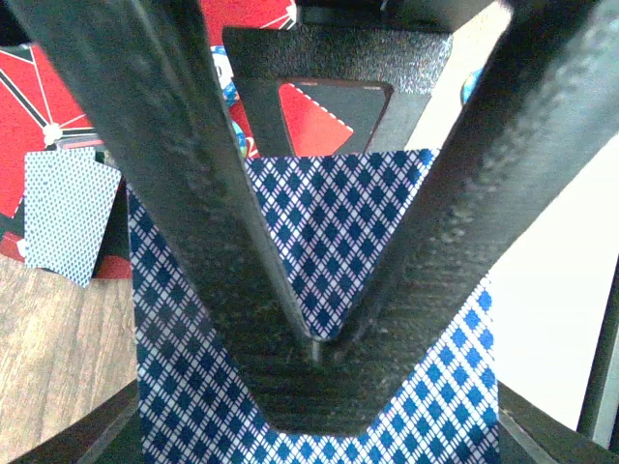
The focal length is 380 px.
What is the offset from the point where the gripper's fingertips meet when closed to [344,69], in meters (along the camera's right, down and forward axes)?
(0.009, -0.083, 0.015)

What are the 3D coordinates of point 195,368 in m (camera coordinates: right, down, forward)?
(-0.019, 0.022, 0.061)

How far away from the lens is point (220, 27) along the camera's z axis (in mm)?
277

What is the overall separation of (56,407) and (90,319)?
0.213 ft

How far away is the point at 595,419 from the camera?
215mm

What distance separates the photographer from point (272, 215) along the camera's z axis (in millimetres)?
64

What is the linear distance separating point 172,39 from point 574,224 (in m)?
0.262

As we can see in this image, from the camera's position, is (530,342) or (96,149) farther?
(96,149)

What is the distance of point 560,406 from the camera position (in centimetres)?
21.9

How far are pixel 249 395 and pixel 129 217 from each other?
0.035 metres

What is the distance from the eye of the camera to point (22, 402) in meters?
0.267

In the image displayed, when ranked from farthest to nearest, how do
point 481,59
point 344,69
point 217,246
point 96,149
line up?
point 96,149 > point 481,59 > point 344,69 > point 217,246

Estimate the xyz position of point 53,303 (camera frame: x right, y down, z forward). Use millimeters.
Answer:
(-189, 49, 272)

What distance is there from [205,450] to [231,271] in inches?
1.40

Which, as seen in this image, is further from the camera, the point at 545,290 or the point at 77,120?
the point at 77,120

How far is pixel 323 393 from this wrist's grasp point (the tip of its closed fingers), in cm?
4.2

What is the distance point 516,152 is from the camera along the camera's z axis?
0.114 feet

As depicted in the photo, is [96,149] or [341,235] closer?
[341,235]

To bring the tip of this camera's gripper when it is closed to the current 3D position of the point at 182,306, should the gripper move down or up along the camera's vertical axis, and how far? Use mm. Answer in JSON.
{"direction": "up", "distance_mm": 23}

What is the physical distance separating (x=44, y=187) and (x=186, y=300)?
27.7 centimetres

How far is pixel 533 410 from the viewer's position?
64 mm

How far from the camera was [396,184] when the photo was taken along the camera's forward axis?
6.3 cm

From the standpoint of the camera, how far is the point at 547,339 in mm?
224

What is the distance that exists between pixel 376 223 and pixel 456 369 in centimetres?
2.7

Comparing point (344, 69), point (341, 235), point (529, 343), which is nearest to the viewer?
point (341, 235)

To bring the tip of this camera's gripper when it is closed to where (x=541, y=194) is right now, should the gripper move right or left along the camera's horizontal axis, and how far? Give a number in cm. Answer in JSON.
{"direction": "right", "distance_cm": 2.2}

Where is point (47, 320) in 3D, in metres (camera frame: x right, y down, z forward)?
(-0.192, 0.062, 0.271)
